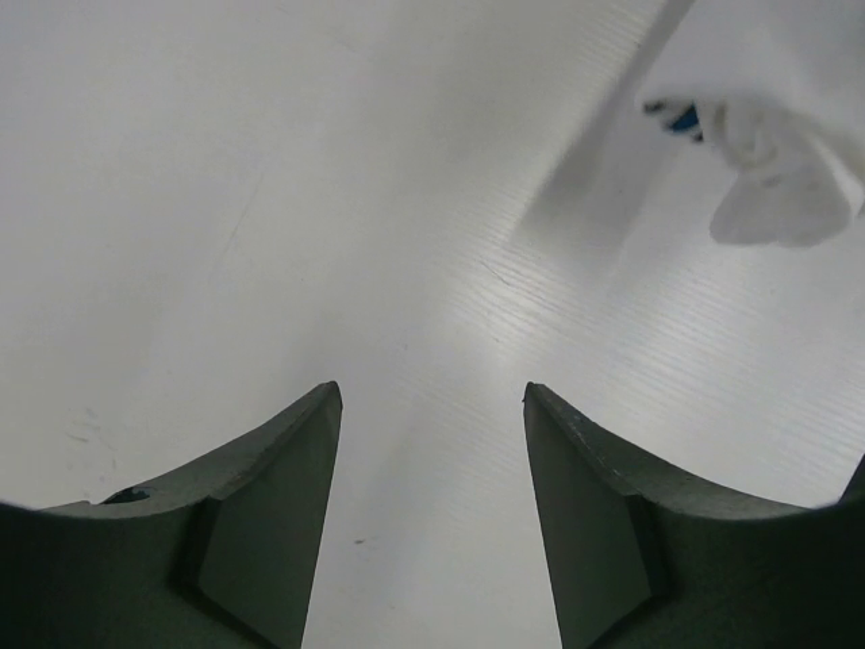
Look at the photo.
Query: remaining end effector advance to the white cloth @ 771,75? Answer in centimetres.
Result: The gripper's remaining advance to be level with the white cloth @ 771,75 is 27.4 cm.
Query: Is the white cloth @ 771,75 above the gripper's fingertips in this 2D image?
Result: Yes.
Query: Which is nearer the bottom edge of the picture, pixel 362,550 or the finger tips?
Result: Pixel 362,550 is closer to the bottom edge than the finger tips.
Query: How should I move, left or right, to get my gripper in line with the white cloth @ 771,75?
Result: In this image, the white cloth @ 771,75 sits on the gripper's right.
